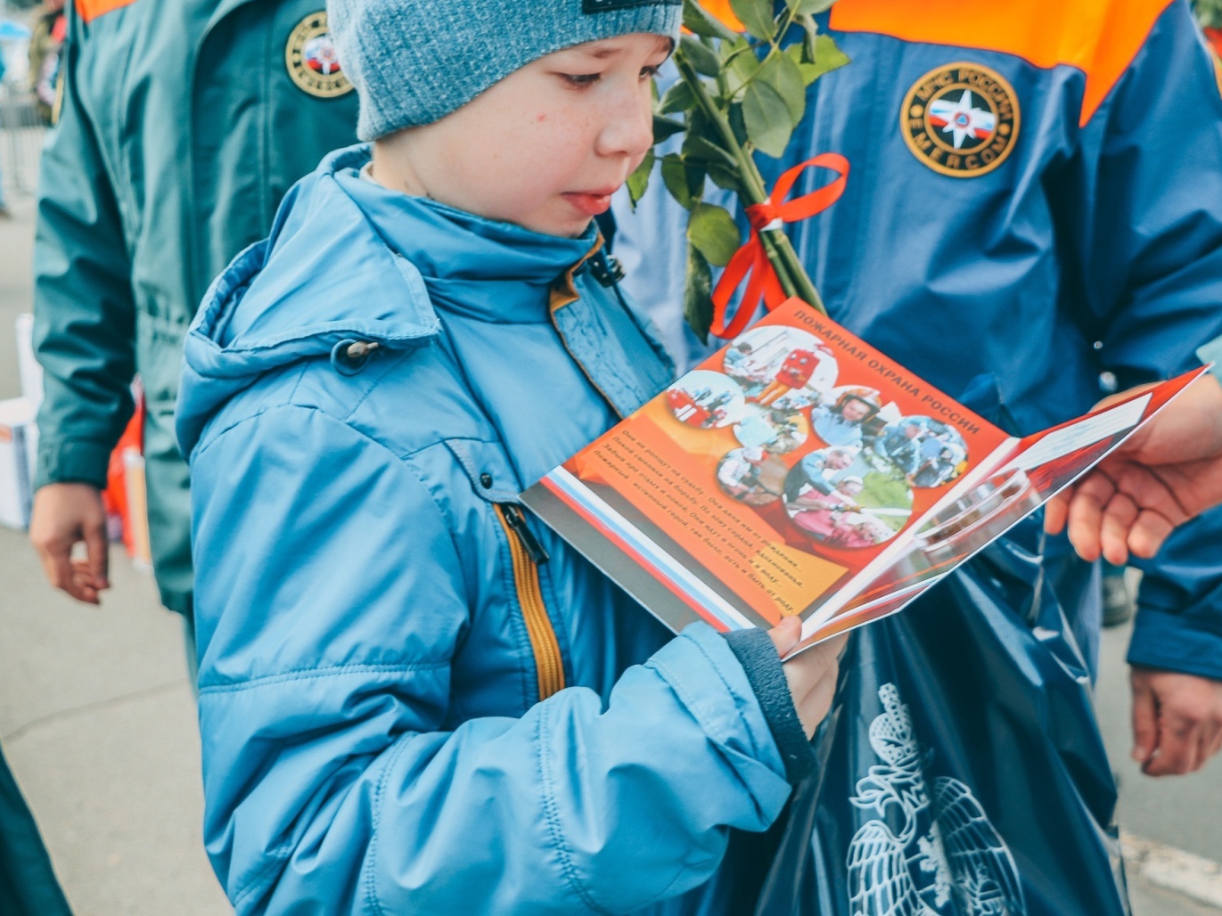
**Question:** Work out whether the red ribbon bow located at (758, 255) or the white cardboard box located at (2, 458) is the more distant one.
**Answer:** the white cardboard box

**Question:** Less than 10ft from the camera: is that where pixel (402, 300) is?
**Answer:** yep

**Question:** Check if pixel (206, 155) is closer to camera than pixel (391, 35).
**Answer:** nope

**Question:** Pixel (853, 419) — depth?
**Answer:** 6.3ft

